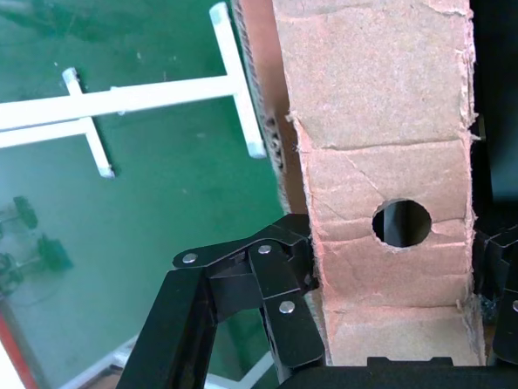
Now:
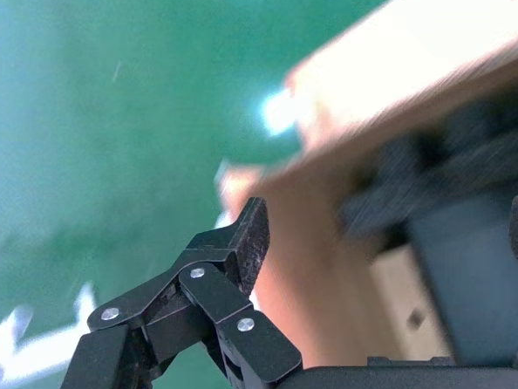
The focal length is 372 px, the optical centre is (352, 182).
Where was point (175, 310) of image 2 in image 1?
on the gripper
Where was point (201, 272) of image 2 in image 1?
on the gripper
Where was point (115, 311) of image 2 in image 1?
on the gripper
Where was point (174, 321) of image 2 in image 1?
on the gripper
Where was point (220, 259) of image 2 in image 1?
on the gripper
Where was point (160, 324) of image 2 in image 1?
on the gripper
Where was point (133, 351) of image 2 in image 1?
on the gripper
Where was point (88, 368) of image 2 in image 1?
on the gripper
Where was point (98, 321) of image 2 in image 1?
on the gripper
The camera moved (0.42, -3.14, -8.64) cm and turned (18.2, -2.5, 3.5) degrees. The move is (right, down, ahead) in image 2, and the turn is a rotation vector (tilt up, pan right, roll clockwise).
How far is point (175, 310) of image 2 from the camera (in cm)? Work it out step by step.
Match in image 1: it moves with the camera, so can't triangulate
Estimated depth: about 10.0 cm
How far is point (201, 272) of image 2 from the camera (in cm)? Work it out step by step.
Match in image 1: it moves with the camera, so can't triangulate
Estimated depth: about 10.6 cm
